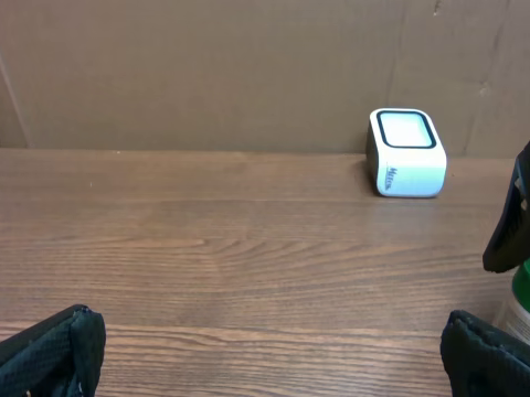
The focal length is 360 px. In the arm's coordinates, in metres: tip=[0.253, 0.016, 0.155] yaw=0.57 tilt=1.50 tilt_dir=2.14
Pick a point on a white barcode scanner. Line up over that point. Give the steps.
White barcode scanner: at (405, 154)
Where the gripper would land: below the image
Error right in the image ~ 0.184 m
Error up in the image ~ 0.373 m
Image right, in the arm's axes = (cos(yaw), sin(yaw)) = (cos(0.57), sin(0.57)) = (0.842, 0.540)
Image up, in the arm's axes = (-sin(yaw), cos(yaw)) = (-0.540, 0.842)
Move = error right * image right + error up * image up = 0.184 * (0.842, 0.540) + 0.373 * (-0.540, 0.842) = (-0.046, 0.413) m
Target = tip + move = (0.253, 0.016) + (-0.046, 0.413) = (0.207, 0.429) m
Length of the move = sqrt((-0.046)**2 + 0.413**2) = 0.416 m
Already lined up (within 0.02 m)? 0.416 >= 0.02, so no
